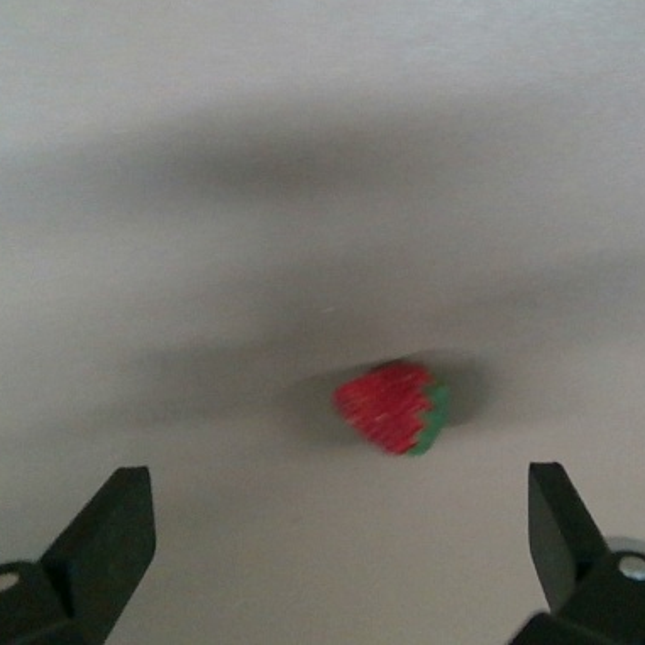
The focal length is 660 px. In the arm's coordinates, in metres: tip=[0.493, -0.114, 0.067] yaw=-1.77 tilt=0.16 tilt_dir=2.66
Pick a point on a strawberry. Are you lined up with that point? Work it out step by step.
Strawberry: pixel (398, 400)
Spot straight below the gripper: (361, 356)
Offset right in the image: about 0.013 m
Offset up in the image: about -0.011 m
Image right, in the arm's axes = (cos(yaw), sin(yaw)) = (cos(-1.77), sin(-1.77)) = (-0.198, -0.980)
Image up, in the arm's axes = (-sin(yaw), cos(yaw)) = (0.980, -0.198)
Move = offset right * image right + offset up * image up = 0.013 * (-0.198, -0.980) + (-0.011) * (0.980, -0.198) = (-0.013, -0.011) m
New position = tip + move = (0.493, -0.114) + (-0.013, -0.011) = (0.480, -0.125) m
Distance to move = sqrt((-0.013)^2 + (-0.011)^2) = 0.017 m
Lined up (within 0.02 m)? 0.017 < 0.02, so yes
